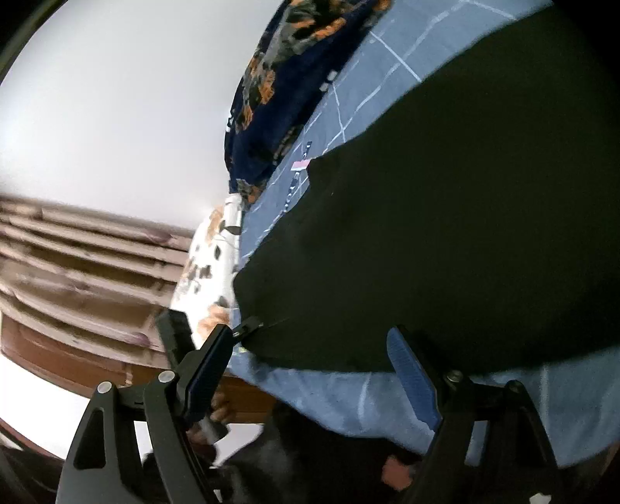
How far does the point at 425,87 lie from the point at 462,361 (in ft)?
0.57

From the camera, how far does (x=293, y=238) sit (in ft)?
0.93

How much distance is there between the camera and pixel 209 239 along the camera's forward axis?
0.83m

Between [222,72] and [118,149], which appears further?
[118,149]

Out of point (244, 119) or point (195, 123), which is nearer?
point (244, 119)

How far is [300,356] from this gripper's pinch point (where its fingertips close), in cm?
12.4

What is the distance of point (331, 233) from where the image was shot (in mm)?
223

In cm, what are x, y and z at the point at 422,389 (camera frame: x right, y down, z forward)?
(4.1, 4.6, 7.1)

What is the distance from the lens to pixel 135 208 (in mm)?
955

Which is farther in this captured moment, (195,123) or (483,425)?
(195,123)

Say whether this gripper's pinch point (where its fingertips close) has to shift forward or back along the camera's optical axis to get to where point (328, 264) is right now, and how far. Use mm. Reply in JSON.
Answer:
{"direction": "forward", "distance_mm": 92}

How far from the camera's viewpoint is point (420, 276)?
0.424 feet

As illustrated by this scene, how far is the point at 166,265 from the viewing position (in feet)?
3.40

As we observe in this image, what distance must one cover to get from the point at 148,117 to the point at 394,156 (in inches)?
31.43

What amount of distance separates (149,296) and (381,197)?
1.15 m

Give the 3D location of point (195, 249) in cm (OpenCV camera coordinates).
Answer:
(-47.9, -6.2, 92.9)

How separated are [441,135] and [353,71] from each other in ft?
0.87

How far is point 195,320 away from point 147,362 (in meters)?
0.48

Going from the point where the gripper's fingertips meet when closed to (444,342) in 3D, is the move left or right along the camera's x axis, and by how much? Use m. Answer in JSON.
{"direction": "right", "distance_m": 0.070}

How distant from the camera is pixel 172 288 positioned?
103.5cm

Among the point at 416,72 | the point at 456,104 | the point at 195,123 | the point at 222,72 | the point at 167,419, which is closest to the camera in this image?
the point at 167,419

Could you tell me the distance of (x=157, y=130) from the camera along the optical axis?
0.59m

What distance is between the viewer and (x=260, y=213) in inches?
23.04

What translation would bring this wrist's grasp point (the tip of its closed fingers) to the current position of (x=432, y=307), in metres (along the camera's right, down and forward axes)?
(0.067, -0.013, -0.011)

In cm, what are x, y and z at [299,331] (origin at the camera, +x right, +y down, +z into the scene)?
(-1.0, 7.2, 24.9)

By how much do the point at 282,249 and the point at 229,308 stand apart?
1.574ft

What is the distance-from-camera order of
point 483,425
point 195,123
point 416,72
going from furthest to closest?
point 195,123
point 416,72
point 483,425
